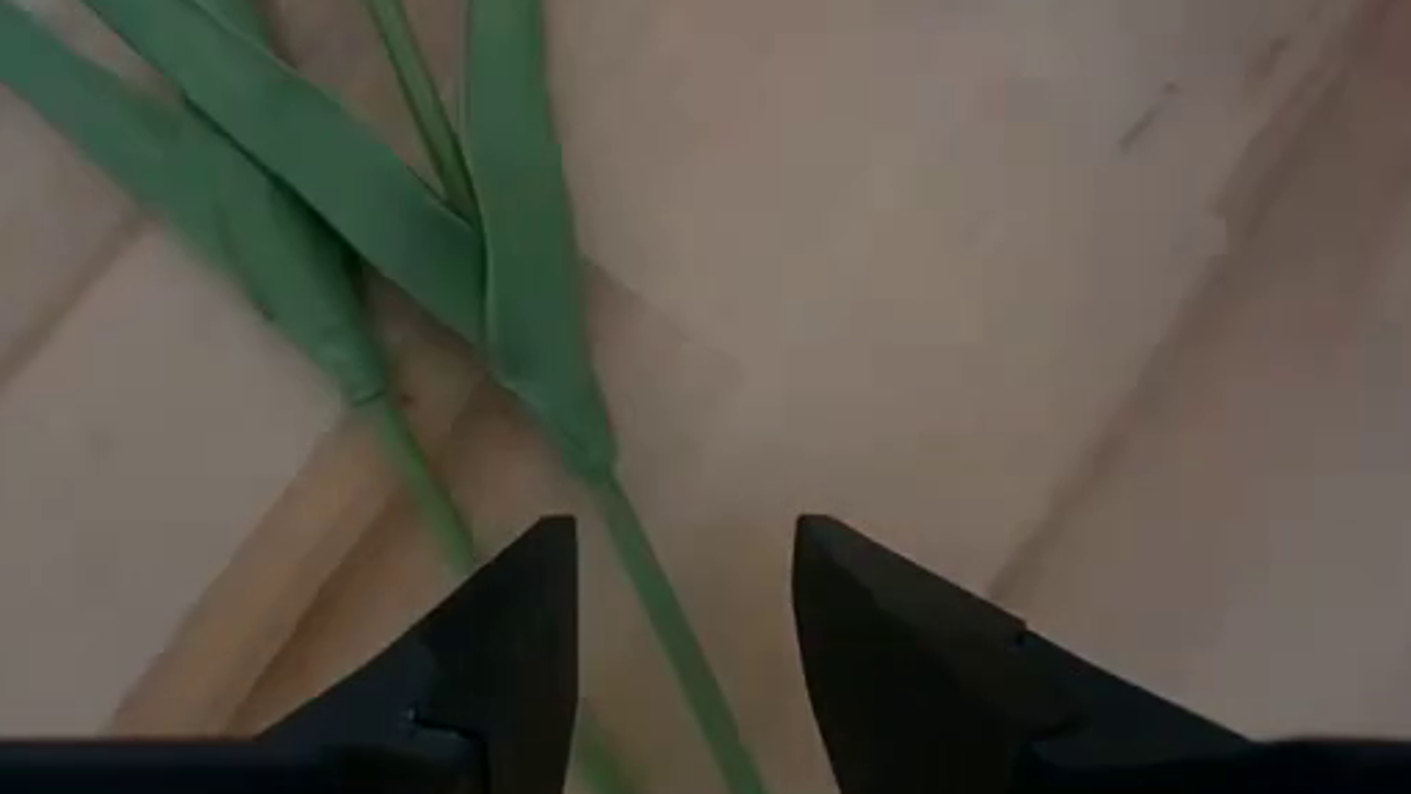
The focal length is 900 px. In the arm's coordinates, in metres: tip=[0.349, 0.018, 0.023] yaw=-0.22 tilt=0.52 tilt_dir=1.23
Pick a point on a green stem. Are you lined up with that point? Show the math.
Green stem: at (706, 701)
Where the gripper would land: (669, 563)
Gap right in the picture ~ 0.006 m
Gap up in the picture ~ -0.020 m
Picture right, in the arm's axes = (cos(yaw), sin(yaw)) = (cos(-0.22), sin(-0.22)) = (0.976, -0.218)
Picture up, in the arm's axes = (-sin(yaw), cos(yaw)) = (0.218, 0.976)
Move = gap right * picture right + gap up * picture up = 0.006 * (0.976, -0.218) + (-0.020) * (0.218, 0.976) = (0.001, -0.021) m
Goal = tip + move = (0.349, 0.018) + (0.001, -0.021) = (0.350, -0.003) m
Length of the move = sqrt(0.001**2 + (-0.021)**2) = 0.021 m
Lined up (within 0.02 m)? 0.021 >= 0.02, so no
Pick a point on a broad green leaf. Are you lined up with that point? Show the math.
Broad green leaf: at (283, 120)
Where the gripper would land: (669, 563)
Gap right in the picture ~ -0.057 m
Gap up in the picture ~ 0.064 m
Picture right, in the arm's axes = (cos(yaw), sin(yaw)) = (cos(-0.22), sin(-0.22)) = (0.976, -0.218)
Picture up, in the arm's axes = (-sin(yaw), cos(yaw)) = (0.218, 0.976)
Move = gap right * picture right + gap up * picture up = -0.057 * (0.976, -0.218) + 0.064 * (0.218, 0.976) = (-0.042, 0.075) m
Goal = tip + move = (0.349, 0.018) + (-0.042, 0.075) = (0.307, 0.093) m
Length of the move = sqrt((-0.042)**2 + 0.075**2) = 0.086 m
Lined up (within 0.02 m)? 0.086 >= 0.02, so no
